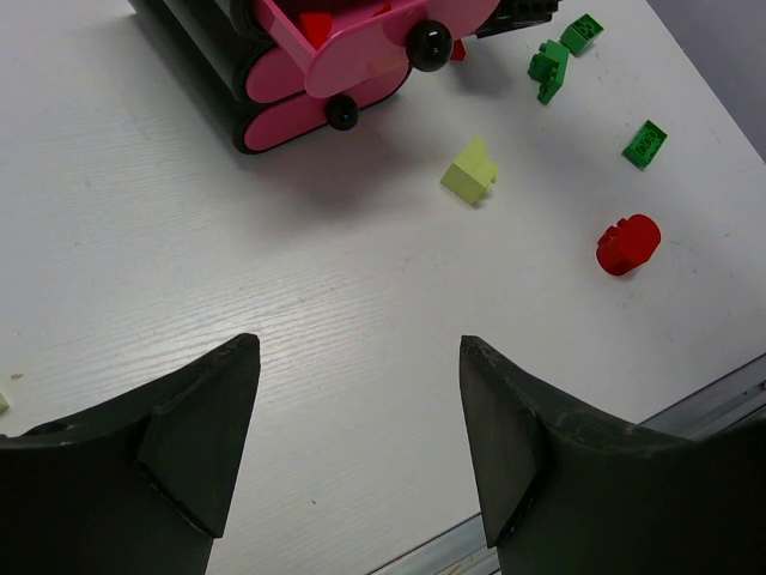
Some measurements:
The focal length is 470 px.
- To slip past the small red lego near [628, 244] without contact, should the gripper travel along the left or right part of the frame?
- Left.
- Answer true or false: in the wrist camera view, the gripper is to the left of the small red lego near [628, 244].
- True.
